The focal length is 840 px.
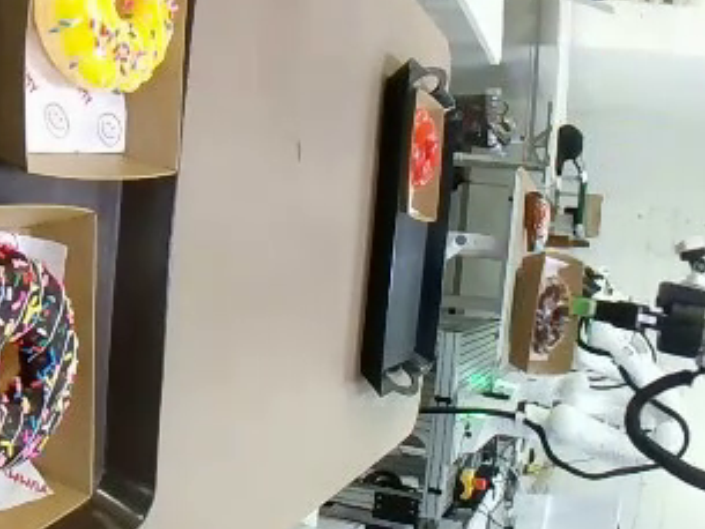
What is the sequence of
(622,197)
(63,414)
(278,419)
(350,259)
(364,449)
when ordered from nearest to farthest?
1. (63,414)
2. (278,419)
3. (350,259)
4. (364,449)
5. (622,197)

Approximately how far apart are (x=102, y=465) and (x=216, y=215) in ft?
0.649

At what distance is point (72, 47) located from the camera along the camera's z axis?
0.356 m

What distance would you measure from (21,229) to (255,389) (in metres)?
0.331

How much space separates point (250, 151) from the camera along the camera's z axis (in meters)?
0.623

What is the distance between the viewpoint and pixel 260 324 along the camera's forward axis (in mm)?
665

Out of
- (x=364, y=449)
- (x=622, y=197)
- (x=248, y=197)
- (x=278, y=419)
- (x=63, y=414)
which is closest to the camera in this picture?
(x=63, y=414)

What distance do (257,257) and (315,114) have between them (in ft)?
0.528

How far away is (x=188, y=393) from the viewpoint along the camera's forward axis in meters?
0.556

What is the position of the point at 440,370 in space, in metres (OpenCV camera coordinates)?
(0.290, 0.345, 2.720)

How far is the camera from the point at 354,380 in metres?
0.913

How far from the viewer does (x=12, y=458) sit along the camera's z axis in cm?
31.9

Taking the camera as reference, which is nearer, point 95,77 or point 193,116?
point 95,77

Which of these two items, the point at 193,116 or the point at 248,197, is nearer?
the point at 193,116

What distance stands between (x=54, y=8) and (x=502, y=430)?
8.473 feet

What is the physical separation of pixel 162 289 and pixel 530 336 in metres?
0.561

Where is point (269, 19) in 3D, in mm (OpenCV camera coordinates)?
(-63, -192, 634)

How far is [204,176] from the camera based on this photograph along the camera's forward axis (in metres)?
0.554

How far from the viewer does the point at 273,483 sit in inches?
28.16

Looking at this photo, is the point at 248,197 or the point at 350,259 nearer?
the point at 248,197

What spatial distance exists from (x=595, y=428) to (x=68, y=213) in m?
2.455

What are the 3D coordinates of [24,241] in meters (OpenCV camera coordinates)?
(-0.144, -0.012, 0.351)

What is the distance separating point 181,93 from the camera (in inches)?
17.34
